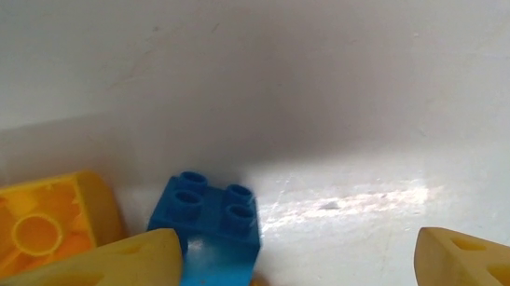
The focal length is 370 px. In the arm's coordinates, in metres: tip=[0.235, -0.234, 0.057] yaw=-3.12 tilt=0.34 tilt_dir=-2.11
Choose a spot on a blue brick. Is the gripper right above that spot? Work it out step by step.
Blue brick: at (207, 214)
Going straight down, the gripper lands at: (275, 188)
Offset right in the image ≈ -0.023 m
Offset up in the image ≈ 0.002 m
Image right, in the arm's axes = (cos(yaw), sin(yaw)) = (cos(-3.12), sin(-3.12)) = (-1.000, -0.022)
Image up, in the arm's axes = (-sin(yaw), cos(yaw)) = (0.022, -1.000)
Move = offset right · image right + offset up · image up = -0.023 · (-1.000, -0.022) + 0.002 · (0.022, -1.000) = (0.023, -0.001) m
Target = tip + move = (0.235, -0.234) + (0.023, -0.001) = (0.258, -0.235) m
Length of the move = √(0.023² + (-0.001)²) = 0.023 m
Lined up (within 0.02 m)? 0.023 ≥ 0.02, so no
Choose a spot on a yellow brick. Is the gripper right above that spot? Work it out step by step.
Yellow brick: at (48, 214)
Going straight down, the gripper lands at: (275, 188)
Offset right in the image ≈ -0.068 m
Offset up in the image ≈ 0.005 m (measured parallel to the ground, though from here the point appears below the landing spot)
Image right, in the arm's axes = (cos(yaw), sin(yaw)) = (cos(-3.12), sin(-3.12)) = (-1.000, -0.022)
Image up, in the arm's axes = (-sin(yaw), cos(yaw)) = (0.022, -1.000)
Move = offset right · image right + offset up · image up = -0.068 · (-1.000, -0.022) + 0.005 · (0.022, -1.000) = (0.068, -0.004) m
Target = tip + move = (0.235, -0.234) + (0.068, -0.004) = (0.303, -0.238) m
Length of the move = √(0.068² + (-0.004)²) = 0.068 m
Lined up (within 0.02 m)? 0.068 ≥ 0.02, so no
